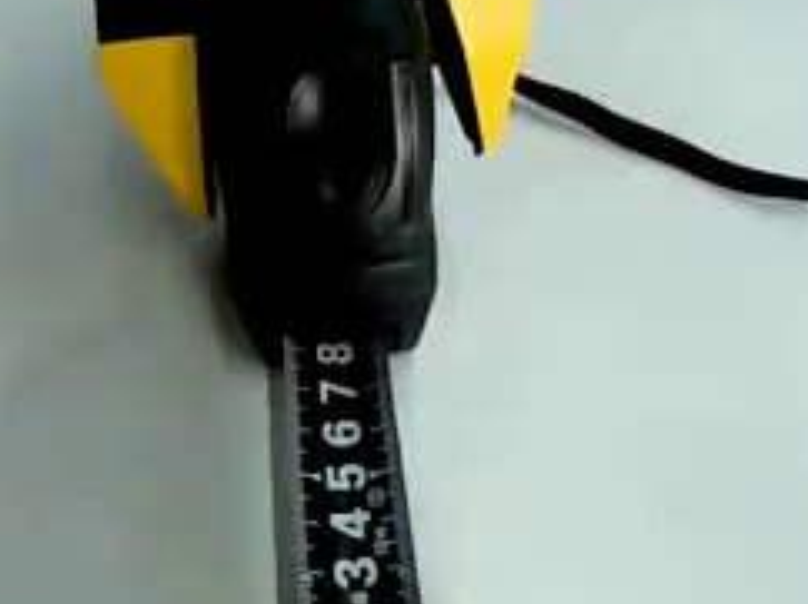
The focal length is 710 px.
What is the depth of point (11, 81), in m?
0.243
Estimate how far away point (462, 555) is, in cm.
14.4
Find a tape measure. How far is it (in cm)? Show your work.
Location: (338, 452)
Endpoints: (288, 547), (407, 531)
Size in the image = sqrt((407 - 288)**2 + (547 - 531)**2) = 120 px
Real size ~ 2.2 cm
Depth = focal length * real size / size in the image = 710 * 2.2 / 120 = 13.0 cm
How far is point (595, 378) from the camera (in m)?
0.170
